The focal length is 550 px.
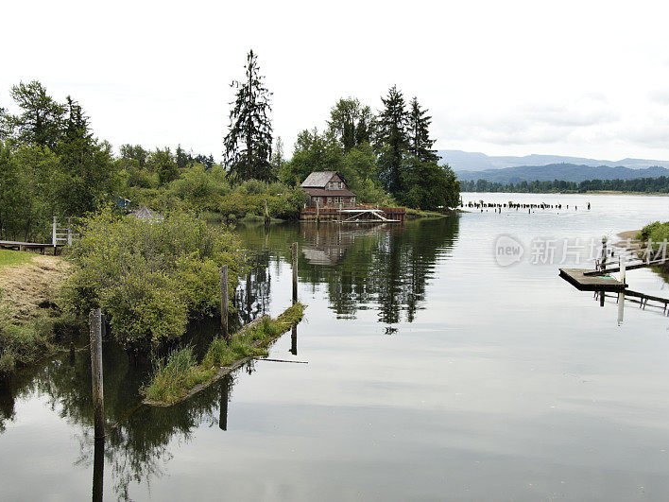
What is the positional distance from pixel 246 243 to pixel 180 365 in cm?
3915

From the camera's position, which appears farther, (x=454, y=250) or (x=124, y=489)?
(x=454, y=250)

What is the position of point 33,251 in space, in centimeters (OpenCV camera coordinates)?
(-1673, 0, 3052)

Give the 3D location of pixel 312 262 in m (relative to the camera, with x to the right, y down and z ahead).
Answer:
(-1.72, 0.88, 42.73)

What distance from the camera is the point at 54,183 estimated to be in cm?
3563

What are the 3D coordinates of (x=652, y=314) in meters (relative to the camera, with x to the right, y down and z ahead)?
(15.46, 3.08, 27.12)

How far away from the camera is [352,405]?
586 inches

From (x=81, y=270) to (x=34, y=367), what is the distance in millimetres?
3496

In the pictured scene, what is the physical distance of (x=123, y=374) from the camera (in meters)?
17.0

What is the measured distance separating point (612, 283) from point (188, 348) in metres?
25.1

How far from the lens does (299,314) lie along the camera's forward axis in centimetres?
2461

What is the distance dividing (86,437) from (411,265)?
31474 millimetres

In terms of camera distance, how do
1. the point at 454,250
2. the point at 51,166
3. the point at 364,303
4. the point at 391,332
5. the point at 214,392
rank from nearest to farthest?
the point at 214,392, the point at 391,332, the point at 364,303, the point at 51,166, the point at 454,250

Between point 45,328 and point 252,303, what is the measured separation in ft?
33.9

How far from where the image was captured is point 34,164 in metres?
35.6

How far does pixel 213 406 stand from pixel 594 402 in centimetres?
1051

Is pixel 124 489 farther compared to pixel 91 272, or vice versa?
pixel 91 272

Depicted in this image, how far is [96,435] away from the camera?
12544mm

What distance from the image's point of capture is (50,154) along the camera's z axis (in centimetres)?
3736

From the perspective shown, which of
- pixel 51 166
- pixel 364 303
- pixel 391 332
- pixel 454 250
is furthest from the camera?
pixel 454 250

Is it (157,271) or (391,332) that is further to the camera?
(391,332)

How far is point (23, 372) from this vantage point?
16.9 meters

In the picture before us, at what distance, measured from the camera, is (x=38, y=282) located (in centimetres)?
2328
